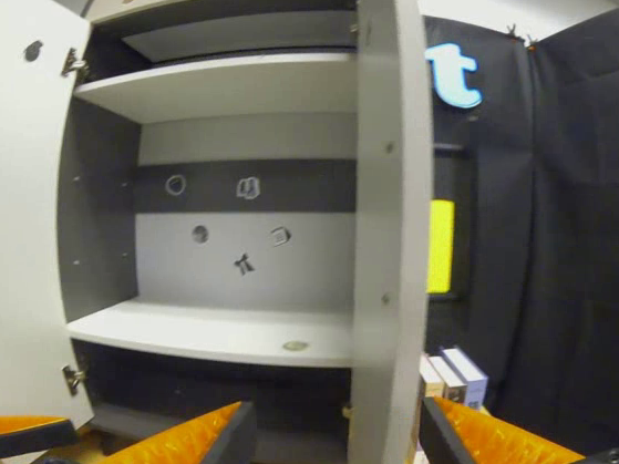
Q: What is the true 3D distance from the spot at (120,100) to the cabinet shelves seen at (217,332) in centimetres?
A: 49 cm
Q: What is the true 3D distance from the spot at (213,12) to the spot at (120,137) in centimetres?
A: 34 cm
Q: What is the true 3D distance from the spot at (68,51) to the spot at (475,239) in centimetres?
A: 113 cm
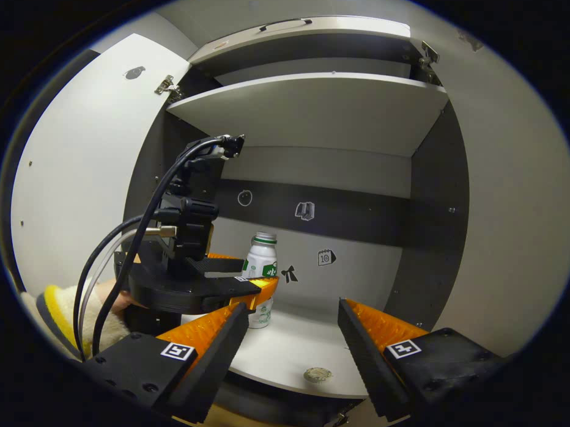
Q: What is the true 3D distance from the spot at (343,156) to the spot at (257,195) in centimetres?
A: 23 cm
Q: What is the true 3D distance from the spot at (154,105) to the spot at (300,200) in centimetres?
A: 40 cm
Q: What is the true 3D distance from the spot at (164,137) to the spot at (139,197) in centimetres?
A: 15 cm
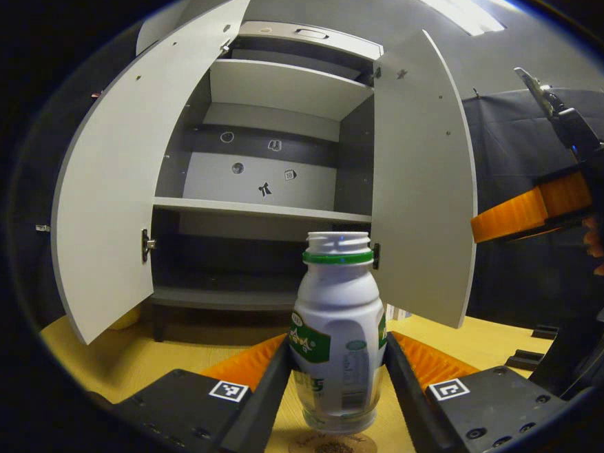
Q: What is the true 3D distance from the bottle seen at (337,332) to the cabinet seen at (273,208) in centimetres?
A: 35 cm
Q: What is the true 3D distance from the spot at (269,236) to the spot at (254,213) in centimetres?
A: 23 cm
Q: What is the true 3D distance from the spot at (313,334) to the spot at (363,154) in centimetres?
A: 57 cm
